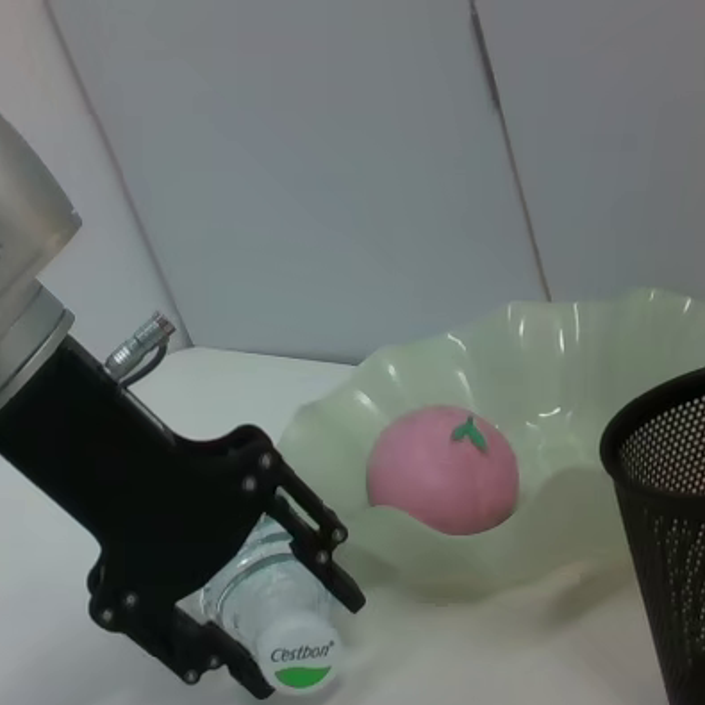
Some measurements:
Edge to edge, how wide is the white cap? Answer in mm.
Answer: Close to 30 millimetres.
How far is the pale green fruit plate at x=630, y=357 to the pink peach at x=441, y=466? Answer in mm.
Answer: Looks like 130 millimetres.
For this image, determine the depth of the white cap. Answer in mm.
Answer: Roughly 396 millimetres.
